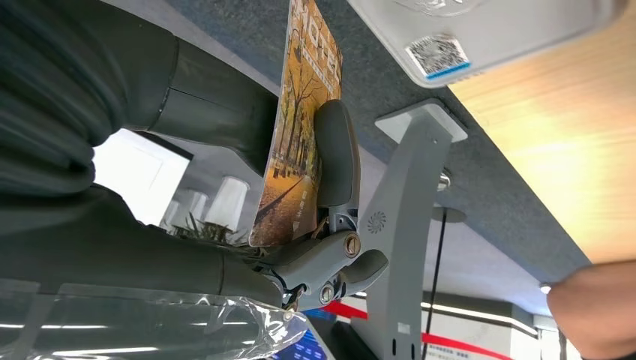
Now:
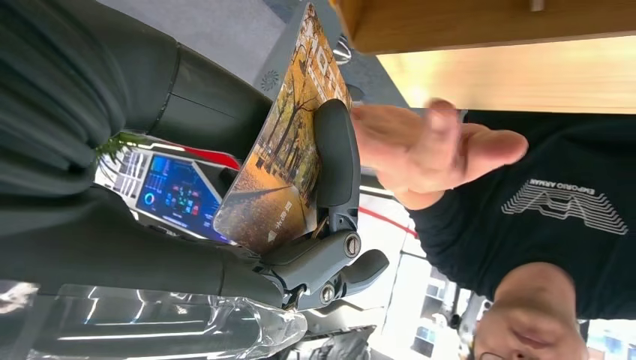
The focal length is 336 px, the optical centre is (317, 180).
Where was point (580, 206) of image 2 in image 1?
out of view
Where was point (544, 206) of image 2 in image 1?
out of view
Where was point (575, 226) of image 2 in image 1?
out of view
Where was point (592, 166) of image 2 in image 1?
out of view
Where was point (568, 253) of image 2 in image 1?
out of view
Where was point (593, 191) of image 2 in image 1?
out of view
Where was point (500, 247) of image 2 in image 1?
out of view
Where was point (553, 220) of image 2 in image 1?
out of view
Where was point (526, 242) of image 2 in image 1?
out of view
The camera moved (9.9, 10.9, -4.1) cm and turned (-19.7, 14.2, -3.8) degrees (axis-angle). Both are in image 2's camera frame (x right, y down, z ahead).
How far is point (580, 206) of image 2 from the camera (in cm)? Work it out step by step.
Match in image 1: out of view, so can't triangulate
Depth ~ 62.5 cm
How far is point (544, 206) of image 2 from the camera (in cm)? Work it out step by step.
Match in image 1: out of view, so can't triangulate
Depth ~ 64.7 cm
